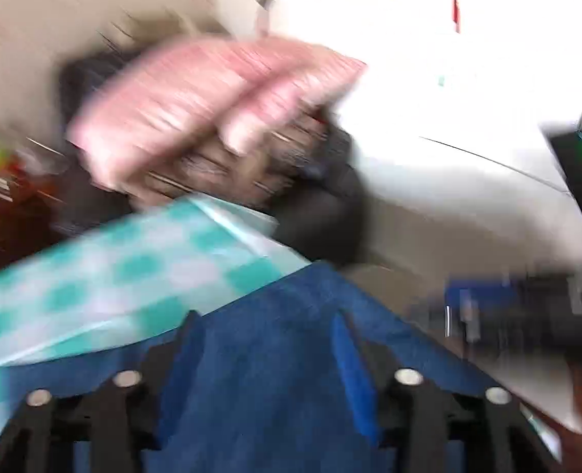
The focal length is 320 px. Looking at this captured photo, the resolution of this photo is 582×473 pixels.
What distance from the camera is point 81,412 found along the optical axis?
0.06 m

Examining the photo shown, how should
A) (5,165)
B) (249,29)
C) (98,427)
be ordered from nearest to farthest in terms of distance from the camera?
(98,427)
(5,165)
(249,29)

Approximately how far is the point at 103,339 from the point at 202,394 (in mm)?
151

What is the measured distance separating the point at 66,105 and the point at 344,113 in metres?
1.01

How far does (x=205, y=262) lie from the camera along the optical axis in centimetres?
38.2

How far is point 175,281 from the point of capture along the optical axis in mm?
350

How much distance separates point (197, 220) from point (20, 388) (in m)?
0.36

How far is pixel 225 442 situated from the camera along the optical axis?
0.17 metres

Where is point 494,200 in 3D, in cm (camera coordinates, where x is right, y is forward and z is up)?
(55.1, 72.0, 9.7)

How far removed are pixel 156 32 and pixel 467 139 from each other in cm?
116.3

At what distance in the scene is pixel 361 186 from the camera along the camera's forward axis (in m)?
1.00

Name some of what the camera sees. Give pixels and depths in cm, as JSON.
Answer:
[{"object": "worktop", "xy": [77, 292], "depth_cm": 32.4}]

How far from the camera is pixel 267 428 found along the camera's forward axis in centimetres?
17.3

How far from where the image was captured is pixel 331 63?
2.717 ft

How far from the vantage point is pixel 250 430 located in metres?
0.17

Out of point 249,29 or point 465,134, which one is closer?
point 465,134

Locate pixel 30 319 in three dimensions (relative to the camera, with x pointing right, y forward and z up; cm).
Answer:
(-31.4, 27.6, -10.1)

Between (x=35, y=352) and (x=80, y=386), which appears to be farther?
(x=35, y=352)
